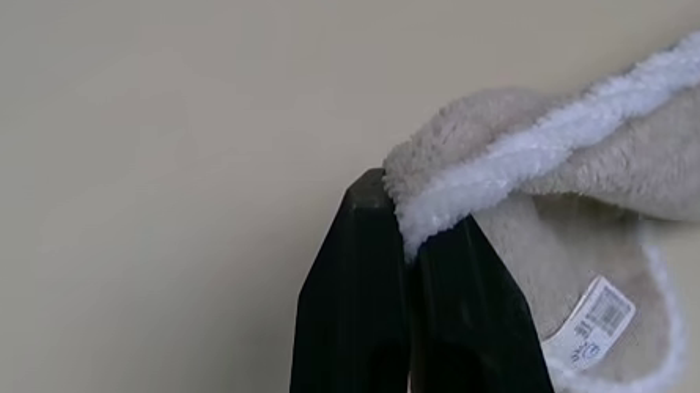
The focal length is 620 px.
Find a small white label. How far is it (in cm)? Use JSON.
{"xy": [604, 312], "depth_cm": 21.7}
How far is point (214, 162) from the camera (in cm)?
32.7
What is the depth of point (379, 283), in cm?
8.5
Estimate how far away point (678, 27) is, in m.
0.360
